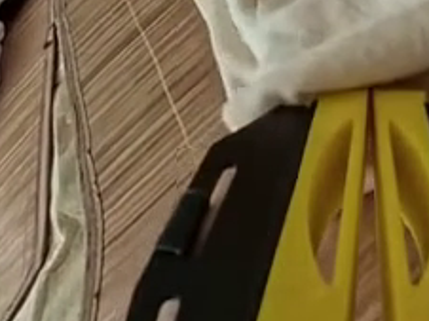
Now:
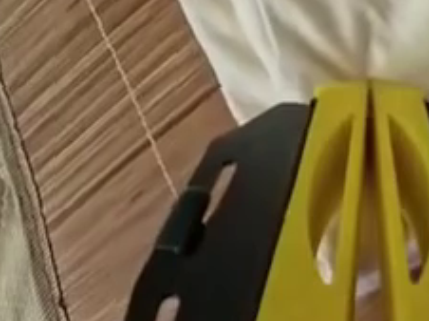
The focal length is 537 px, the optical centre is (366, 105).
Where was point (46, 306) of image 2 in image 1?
[84, 308]
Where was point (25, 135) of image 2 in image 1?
[102, 188]
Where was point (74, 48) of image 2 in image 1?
[149, 118]
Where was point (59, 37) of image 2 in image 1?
[138, 113]
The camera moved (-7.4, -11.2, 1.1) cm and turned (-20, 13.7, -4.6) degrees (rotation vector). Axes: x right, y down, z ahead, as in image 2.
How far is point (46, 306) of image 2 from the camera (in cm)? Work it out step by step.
In image 1: (84, 308)
Lens distortion: too large to triangulate
Estimated depth: about 27.3 cm
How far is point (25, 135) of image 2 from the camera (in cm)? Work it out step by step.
In image 1: (102, 188)
Lens distortion: too large to triangulate
Estimated depth: about 34.4 cm
